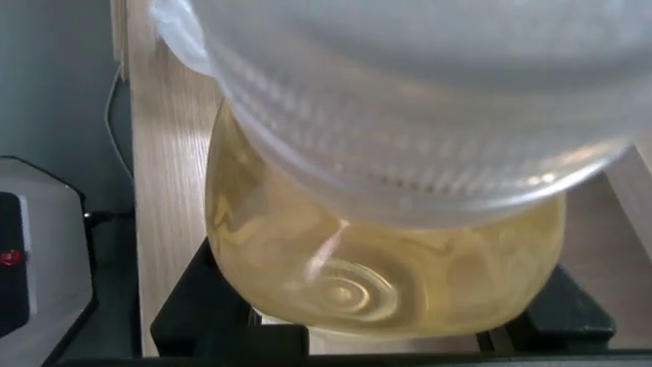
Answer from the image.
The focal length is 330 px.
Compute the depth of the point at (149, 152) in camera coordinates. Report lengths in mm.

342 millimeters

Out of the point at (128, 232) and the point at (617, 193), which one is the farther away?

the point at (128, 232)

Determine the additional camera distance of the point at (200, 145) over the point at (148, 290). Report lengths in mm.

75 millimeters

